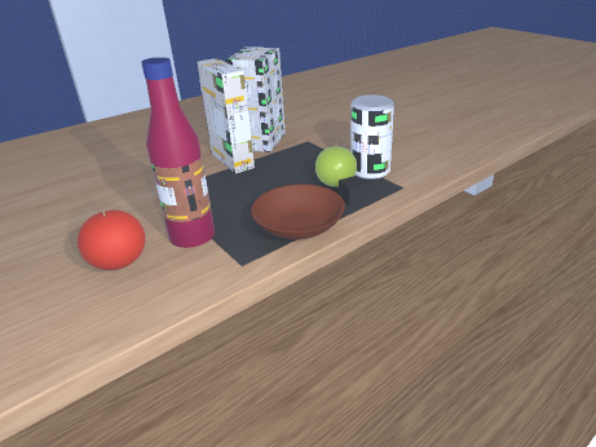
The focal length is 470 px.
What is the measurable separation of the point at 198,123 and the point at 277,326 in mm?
833

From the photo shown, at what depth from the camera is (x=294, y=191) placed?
679mm

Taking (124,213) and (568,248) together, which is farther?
(568,248)

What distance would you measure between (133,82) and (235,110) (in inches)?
57.07

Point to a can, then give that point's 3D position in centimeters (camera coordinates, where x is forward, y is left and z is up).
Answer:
(371, 135), at (70.0, -11.3, 13.5)

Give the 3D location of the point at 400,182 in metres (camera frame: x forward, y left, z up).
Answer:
(0.734, -0.164, 0.065)

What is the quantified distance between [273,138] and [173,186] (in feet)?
1.077

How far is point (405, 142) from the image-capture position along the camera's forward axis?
0.862 metres

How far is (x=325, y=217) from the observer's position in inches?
25.52

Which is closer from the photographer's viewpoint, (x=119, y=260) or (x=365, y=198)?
(x=119, y=260)

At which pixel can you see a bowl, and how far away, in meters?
(298, 211), 0.670 meters

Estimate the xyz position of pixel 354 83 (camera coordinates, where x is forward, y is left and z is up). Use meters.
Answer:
(1.187, -0.148, 0.364)

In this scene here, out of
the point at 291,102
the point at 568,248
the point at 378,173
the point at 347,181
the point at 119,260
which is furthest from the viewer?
the point at 568,248

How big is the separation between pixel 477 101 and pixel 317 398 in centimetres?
91.5

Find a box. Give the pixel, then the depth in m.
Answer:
(226, 114), 0.731 m

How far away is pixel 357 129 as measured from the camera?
0.708m

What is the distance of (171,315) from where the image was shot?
515mm

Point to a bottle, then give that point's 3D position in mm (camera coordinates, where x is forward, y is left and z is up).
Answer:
[176,160], at (551, 140, 73)

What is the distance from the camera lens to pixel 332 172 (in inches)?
27.39

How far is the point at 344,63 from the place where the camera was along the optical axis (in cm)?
135.0

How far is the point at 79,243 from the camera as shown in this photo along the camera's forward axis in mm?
557
